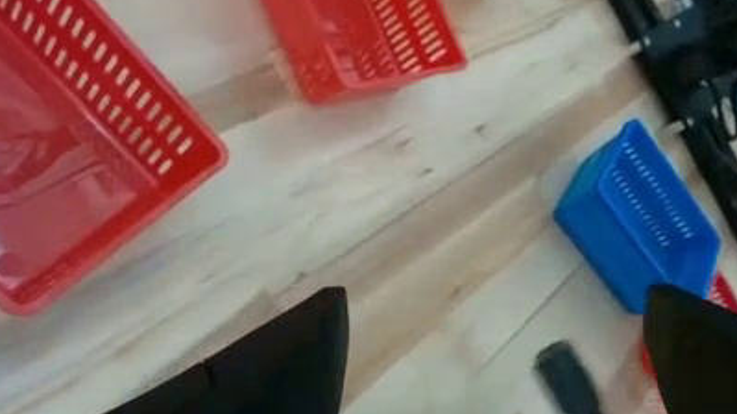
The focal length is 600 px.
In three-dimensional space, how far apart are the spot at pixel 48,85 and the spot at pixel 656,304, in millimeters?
316 mm.
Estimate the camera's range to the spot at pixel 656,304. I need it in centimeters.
9.6 cm.
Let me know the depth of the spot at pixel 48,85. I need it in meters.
0.321 m.
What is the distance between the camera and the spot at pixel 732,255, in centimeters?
70.0 cm.
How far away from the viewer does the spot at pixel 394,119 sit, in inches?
17.7 in.
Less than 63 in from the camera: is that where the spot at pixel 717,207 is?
Yes.
